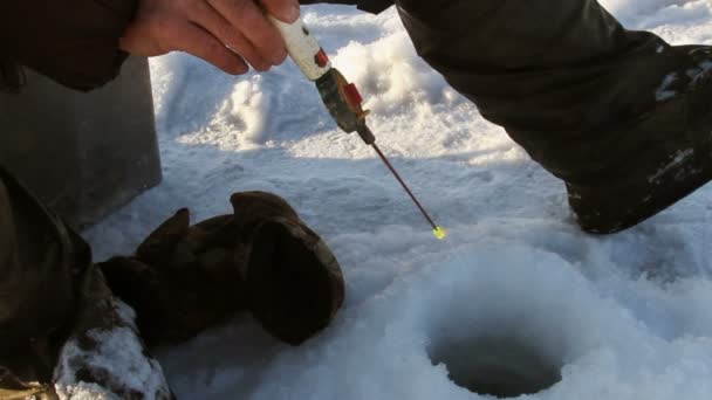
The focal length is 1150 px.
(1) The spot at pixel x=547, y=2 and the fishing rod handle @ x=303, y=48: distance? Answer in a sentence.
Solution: A straight line from the spot at pixel x=547, y=2 to the fishing rod handle @ x=303, y=48 would be 11.5 in long.
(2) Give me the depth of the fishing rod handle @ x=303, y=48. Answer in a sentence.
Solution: The depth of the fishing rod handle @ x=303, y=48 is 40.0 in.
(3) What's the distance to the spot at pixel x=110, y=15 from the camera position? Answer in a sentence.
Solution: The camera sees the spot at pixel x=110, y=15 at a depth of 39.6 in.
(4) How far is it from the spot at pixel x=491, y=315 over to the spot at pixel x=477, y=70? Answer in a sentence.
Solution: The 3D distance between the spot at pixel x=491, y=315 and the spot at pixel x=477, y=70 comes to 10.1 in.
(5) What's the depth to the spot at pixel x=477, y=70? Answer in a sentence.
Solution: The scene depth at the spot at pixel x=477, y=70 is 47.2 in.
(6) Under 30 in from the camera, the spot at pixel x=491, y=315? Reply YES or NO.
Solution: NO
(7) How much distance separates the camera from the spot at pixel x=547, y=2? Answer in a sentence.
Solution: Judging by eye, the spot at pixel x=547, y=2 is 46.0 in from the camera.
